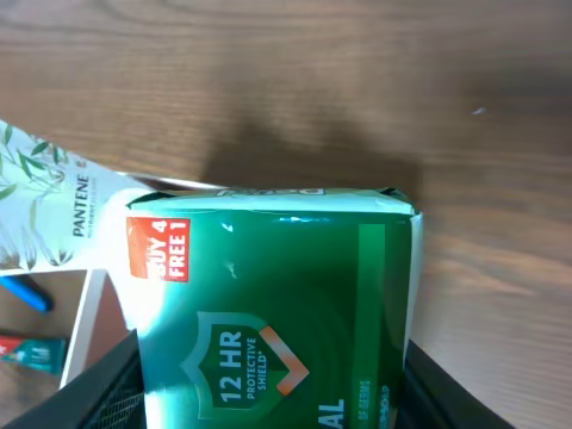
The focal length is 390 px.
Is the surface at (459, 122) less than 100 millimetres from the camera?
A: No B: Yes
A
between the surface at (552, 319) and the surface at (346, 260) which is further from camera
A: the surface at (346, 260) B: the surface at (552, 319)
B
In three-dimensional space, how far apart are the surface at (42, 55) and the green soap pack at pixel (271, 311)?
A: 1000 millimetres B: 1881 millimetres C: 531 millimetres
C
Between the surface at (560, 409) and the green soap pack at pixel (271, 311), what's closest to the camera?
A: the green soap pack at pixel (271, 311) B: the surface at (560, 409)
A
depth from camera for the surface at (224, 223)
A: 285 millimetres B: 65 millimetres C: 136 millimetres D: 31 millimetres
B
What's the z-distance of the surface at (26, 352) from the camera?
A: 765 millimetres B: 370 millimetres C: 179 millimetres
B
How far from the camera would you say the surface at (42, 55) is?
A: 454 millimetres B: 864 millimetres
A
